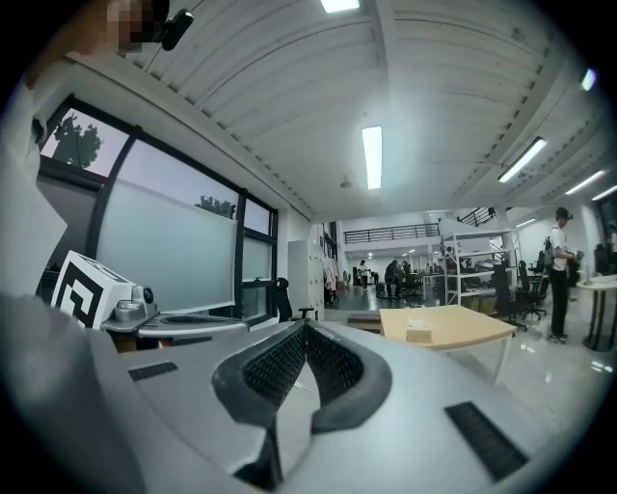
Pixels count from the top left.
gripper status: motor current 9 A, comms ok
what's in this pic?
A fisheye wrist-camera view of a large indoor workspace with gripper jaws in front, a light wooden table, shelving, office chairs, windows on the left and a few people in the background.
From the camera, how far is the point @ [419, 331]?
0.72 m
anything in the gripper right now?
No, it looks empty
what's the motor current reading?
9 A
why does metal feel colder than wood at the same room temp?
Metal conducts heat away from your skin faster than wood does.
